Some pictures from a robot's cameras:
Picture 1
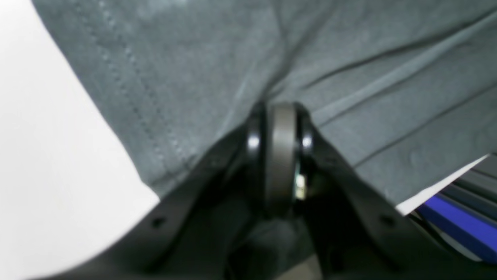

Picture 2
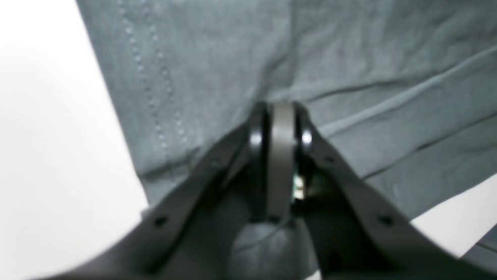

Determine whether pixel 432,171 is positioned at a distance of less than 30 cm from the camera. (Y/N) Y
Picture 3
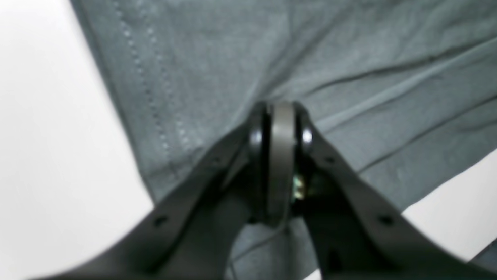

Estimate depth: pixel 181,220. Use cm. 6.6 cm
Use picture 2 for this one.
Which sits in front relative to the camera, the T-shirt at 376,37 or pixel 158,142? Pixel 158,142
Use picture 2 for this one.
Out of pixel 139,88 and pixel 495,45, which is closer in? Pixel 139,88
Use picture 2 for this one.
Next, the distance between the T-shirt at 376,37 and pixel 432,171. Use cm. 9.7 cm
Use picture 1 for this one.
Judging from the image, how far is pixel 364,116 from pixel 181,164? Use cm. 9.2 cm
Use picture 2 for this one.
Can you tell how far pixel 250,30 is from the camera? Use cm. 11.5 cm
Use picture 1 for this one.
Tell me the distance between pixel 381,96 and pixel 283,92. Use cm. 5.1 cm
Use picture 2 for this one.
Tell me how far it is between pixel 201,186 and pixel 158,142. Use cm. 4.3 cm
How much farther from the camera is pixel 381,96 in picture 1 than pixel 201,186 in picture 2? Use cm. 5.6 cm
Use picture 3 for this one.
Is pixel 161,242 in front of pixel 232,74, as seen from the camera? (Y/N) Y
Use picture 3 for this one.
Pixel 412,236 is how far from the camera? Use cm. 5.6 cm
